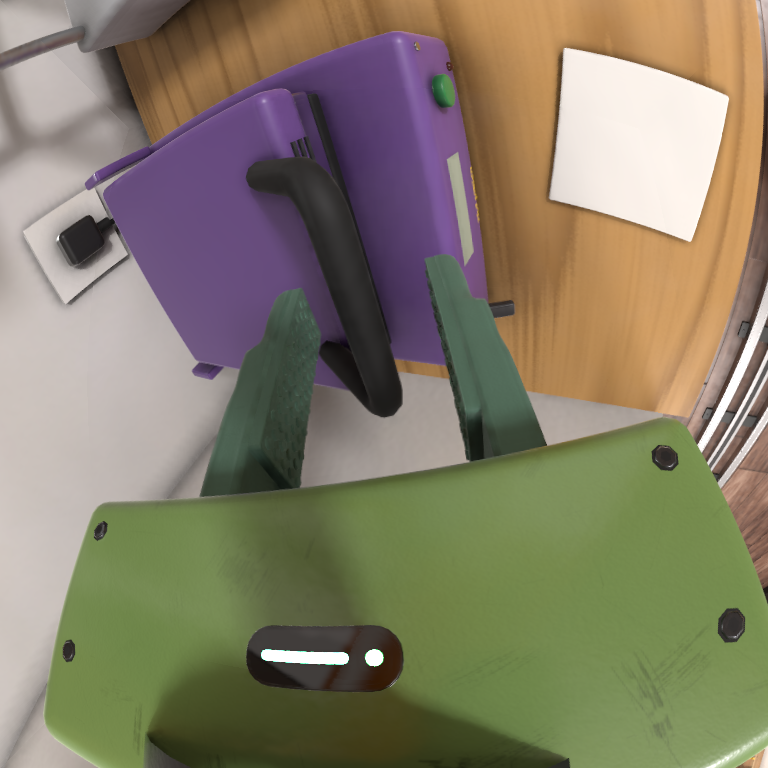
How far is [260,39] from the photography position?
0.180m

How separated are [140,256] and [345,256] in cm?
21.6

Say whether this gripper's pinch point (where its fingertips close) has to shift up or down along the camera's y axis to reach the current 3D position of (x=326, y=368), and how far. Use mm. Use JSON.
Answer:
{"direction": "down", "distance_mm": 29}

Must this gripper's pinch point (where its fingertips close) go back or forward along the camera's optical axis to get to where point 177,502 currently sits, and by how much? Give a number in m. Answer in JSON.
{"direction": "back", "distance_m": 0.085}

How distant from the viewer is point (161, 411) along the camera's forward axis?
0.385m

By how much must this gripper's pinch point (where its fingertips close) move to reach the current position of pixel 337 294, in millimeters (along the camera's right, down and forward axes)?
(-9, 11, -26)

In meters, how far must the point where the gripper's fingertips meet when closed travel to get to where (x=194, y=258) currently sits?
0.131

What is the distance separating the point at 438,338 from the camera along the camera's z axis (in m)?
0.228

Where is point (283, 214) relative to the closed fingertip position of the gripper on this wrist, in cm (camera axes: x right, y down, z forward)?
(-3.9, -3.6, 1.1)

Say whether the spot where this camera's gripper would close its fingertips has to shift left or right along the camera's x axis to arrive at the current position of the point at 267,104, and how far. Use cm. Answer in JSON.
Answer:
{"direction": "left", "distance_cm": 4.0}

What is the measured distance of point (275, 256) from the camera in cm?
17.3

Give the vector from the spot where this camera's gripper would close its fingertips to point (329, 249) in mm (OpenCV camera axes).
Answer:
(-10, 0, -37)

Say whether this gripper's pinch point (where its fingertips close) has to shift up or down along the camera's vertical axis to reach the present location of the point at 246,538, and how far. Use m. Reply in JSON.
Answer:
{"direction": "down", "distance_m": 0.060}

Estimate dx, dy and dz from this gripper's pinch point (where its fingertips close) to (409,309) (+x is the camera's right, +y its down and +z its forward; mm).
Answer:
(21, -6, 81)

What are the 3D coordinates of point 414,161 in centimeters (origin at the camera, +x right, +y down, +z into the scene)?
(1.4, -10.3, 15.4)

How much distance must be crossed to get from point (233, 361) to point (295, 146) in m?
0.178

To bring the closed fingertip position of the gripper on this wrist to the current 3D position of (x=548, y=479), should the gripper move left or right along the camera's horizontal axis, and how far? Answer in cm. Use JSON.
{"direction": "right", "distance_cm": 2.7}

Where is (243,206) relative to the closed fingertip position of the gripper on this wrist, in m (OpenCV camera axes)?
(-0.061, -0.046, 0.016)

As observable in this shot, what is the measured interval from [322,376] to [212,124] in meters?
0.155

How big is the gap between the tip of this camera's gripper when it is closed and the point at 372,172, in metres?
0.071
